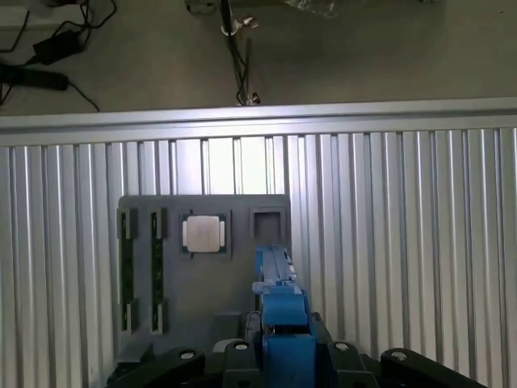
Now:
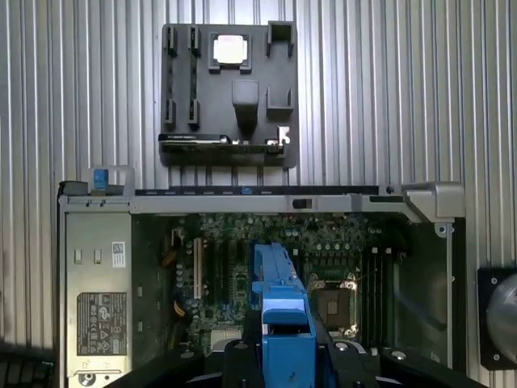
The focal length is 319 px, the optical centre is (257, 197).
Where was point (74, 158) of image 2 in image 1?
[15, 367]
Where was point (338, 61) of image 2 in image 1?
[343, 238]
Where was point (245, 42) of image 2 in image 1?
[223, 223]
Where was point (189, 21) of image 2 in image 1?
[153, 192]
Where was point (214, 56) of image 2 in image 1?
[183, 243]
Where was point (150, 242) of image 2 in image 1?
out of view
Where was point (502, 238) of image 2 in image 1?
out of view
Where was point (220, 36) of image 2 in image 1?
[189, 217]
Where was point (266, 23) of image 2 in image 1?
[250, 191]
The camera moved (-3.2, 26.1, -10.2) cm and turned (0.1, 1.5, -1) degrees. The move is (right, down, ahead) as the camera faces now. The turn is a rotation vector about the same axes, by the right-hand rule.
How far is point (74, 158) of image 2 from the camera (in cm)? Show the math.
Same point in image 1: (15, 367)
Lens distortion: small
With the camera's turn undone = (15, 367) rotated by (-0.1, -1.5, 1) degrees = (-2, 367)
Shift in y = 367 - 158 = 209 px
Pixels from centre = 367 - 197 = 170 px
Depth = (focal length · move down - pixels from centre · move ahead) / shift = (319 · 26.1 - 170 · (-10.2)) / 209 = (8325.9 - (-1734)) / 209 = 10059.9 / 209 = 48.1 cm
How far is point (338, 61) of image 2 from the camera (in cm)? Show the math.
Same point in image 1: (343, 238)
Lens distortion: small
With the camera's turn undone = (343, 238) rotated by (-0.1, -1.5, 1) degrees = (333, 240)
Shift in y = 240 - 61 = 179 px
Pixels from centre = 240 - 197 = 43 px
Depth = (focal length · move down - pixels from centre · move ahead) / shift = (319 · 26.1 - 43 · (-10.2)) / 179 = (8325.9 - (-438.6)) / 179 = 8764.5 / 179 = 49.0 cm
